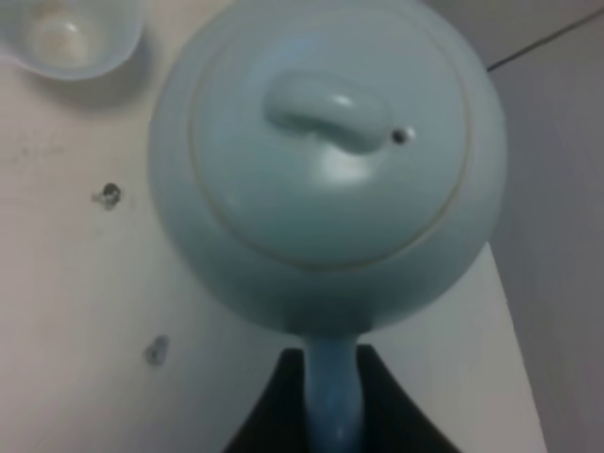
Prompt: Seen from the camera, which is farther off, point (65, 121) or point (553, 142)?
Response: I think point (553, 142).

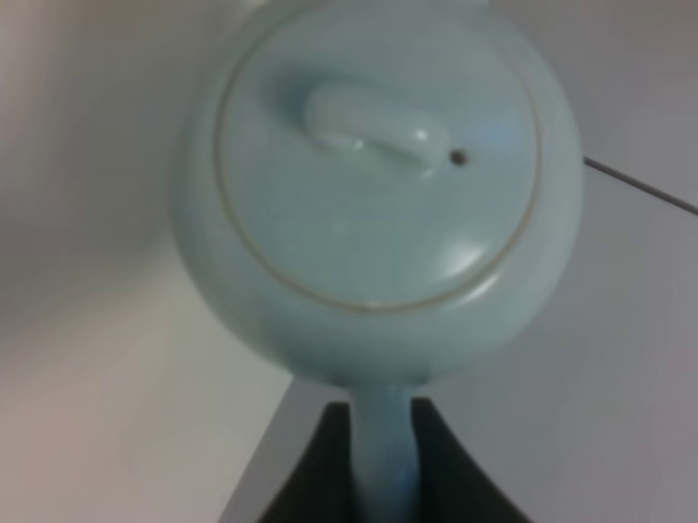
Prompt: Seen from the camera, which is farther off, point (35, 467) or point (592, 365)?
Response: I think point (592, 365).

